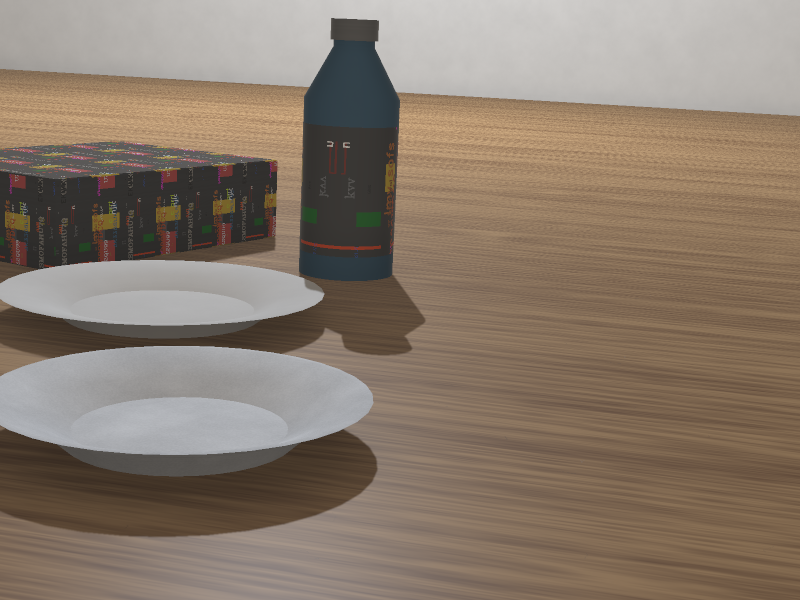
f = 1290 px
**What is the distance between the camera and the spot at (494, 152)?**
Somewhere near 68.7 inches.

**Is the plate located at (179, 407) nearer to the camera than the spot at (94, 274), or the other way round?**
It's the plate located at (179, 407).

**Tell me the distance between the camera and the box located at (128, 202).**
The depth is 32.8 inches.

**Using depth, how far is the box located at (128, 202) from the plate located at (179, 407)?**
Somewhere around 13.7 inches.

